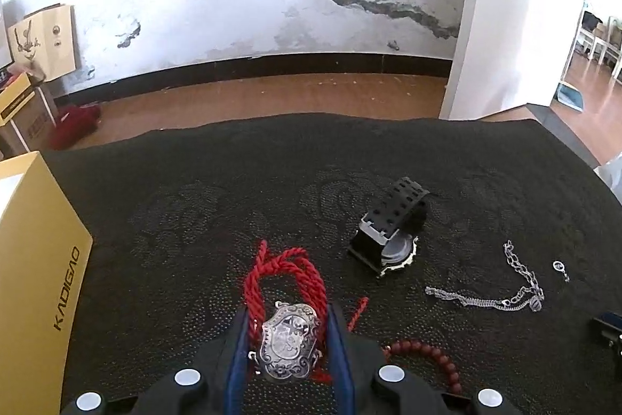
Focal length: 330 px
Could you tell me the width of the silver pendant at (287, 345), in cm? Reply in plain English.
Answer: The estimated width of the silver pendant at (287, 345) is 2 centimetres.
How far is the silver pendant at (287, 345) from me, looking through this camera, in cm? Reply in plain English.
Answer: The silver pendant at (287, 345) lies at roughly 11 centimetres from the camera.
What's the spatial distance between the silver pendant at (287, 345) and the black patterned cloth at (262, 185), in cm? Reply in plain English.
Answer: The distance of the silver pendant at (287, 345) from the black patterned cloth at (262, 185) is about 22 centimetres.
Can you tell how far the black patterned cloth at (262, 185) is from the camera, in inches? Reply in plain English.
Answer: The black patterned cloth at (262, 185) lies at roughly 12 inches from the camera.
